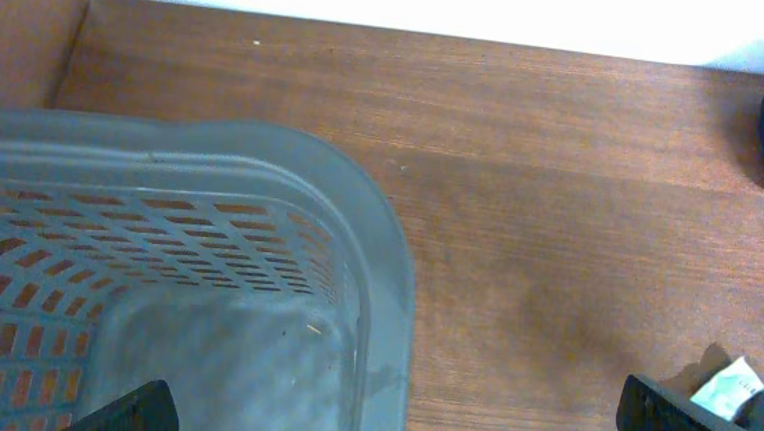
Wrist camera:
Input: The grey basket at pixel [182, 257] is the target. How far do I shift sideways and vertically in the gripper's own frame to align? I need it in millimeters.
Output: Left by 156 mm, then down by 76 mm.
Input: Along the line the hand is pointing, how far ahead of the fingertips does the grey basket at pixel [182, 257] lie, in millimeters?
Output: 213 mm.
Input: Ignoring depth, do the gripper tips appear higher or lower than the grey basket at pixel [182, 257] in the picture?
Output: Lower.
